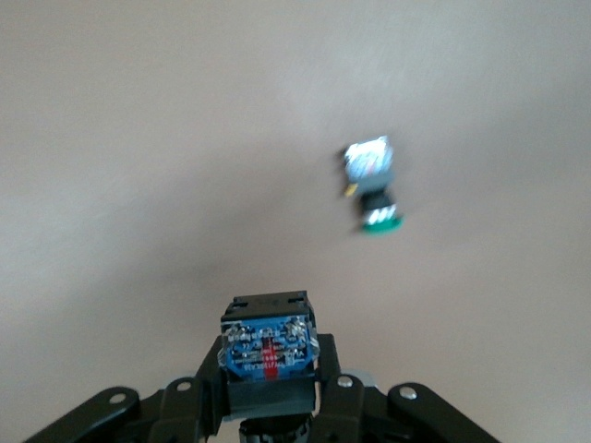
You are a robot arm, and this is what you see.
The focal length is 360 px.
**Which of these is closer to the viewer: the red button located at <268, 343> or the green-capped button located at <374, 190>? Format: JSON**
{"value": "red button"}

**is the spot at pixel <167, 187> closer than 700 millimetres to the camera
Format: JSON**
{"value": true}

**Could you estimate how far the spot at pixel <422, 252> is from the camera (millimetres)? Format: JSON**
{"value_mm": 346}

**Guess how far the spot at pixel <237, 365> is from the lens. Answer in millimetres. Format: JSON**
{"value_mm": 132}

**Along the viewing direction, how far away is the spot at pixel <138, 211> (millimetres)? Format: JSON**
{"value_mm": 337}

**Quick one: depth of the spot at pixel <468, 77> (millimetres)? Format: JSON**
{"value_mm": 305}

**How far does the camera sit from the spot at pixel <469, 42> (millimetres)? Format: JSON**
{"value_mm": 298}

